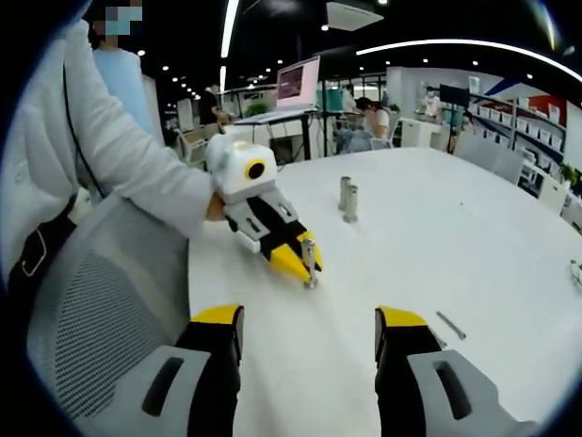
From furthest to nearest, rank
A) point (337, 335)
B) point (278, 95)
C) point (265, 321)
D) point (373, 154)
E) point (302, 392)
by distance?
point (278, 95) > point (373, 154) > point (265, 321) > point (337, 335) > point (302, 392)

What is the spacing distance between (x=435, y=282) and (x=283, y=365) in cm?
21.6

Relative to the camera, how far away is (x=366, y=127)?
202.8 cm

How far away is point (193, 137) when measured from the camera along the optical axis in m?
3.168

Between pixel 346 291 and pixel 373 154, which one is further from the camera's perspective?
pixel 373 154

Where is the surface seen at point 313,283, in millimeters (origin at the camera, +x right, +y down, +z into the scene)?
(26, 77, 226)

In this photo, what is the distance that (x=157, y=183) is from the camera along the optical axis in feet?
0.767

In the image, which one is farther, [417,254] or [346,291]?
[417,254]

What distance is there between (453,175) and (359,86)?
548.5 cm

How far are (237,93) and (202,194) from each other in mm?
5254

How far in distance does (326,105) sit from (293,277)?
73.17 inches

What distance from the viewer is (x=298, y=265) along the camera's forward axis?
20.7 cm

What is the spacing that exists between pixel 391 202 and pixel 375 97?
227.22 inches

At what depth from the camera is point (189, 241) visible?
34.0cm

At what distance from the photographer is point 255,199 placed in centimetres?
26.2

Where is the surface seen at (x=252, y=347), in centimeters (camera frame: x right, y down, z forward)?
(-4.1, 13.2, 17.1)

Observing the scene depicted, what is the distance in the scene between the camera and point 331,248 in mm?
293

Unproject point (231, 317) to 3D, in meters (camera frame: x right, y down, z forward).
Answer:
(-0.032, 0.051, 0.091)

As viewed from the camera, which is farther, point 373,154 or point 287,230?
point 373,154

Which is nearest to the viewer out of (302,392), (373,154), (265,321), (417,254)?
(302,392)

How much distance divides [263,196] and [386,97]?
5927 millimetres

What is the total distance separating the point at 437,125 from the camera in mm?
2669

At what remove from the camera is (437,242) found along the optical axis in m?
0.268
